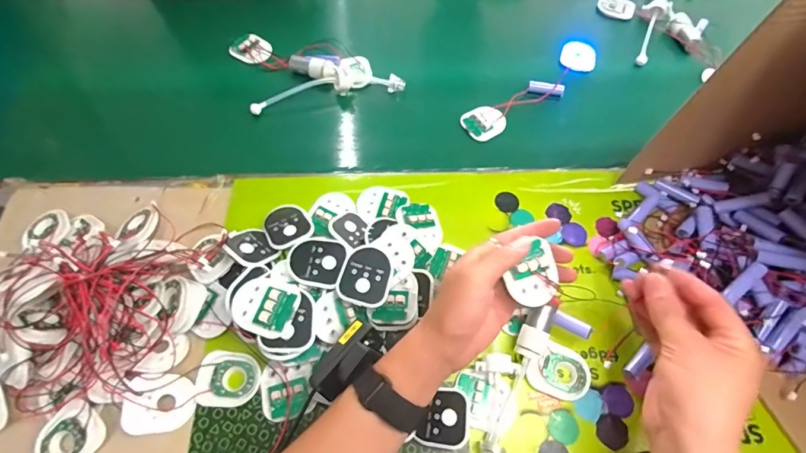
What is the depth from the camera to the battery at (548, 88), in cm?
57.3
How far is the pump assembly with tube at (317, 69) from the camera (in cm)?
57.7
